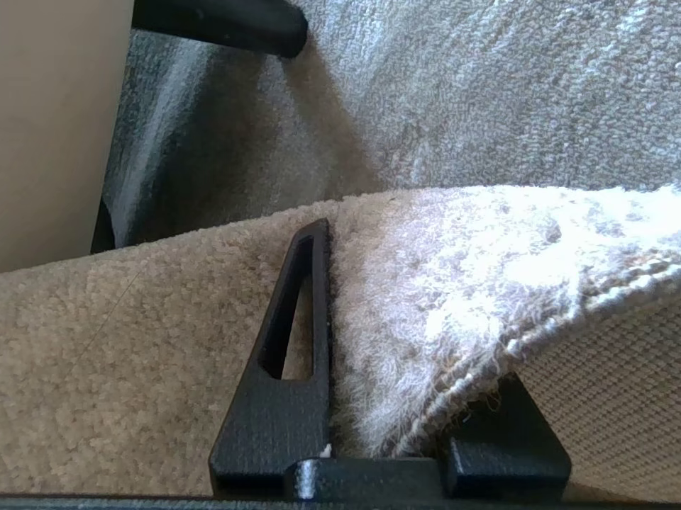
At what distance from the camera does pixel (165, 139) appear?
54.6 centimeters
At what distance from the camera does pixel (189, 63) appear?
50.2 centimeters
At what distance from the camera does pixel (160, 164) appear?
56.1 centimeters
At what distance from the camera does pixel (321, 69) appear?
35.5 centimeters
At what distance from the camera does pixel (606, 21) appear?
21.7 centimeters
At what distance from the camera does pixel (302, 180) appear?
37.4 centimeters
